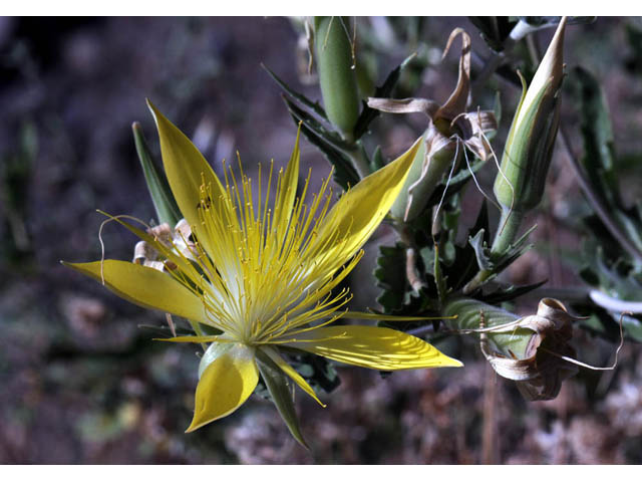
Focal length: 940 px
[INFO] length estimate for the green sepal seen at (155, 181): 35 mm
[INFO] the dried flower seen at (440, 135) grip opening: 39 mm
[INFO] grip width for the green leaf seen at (596, 137): 12 mm
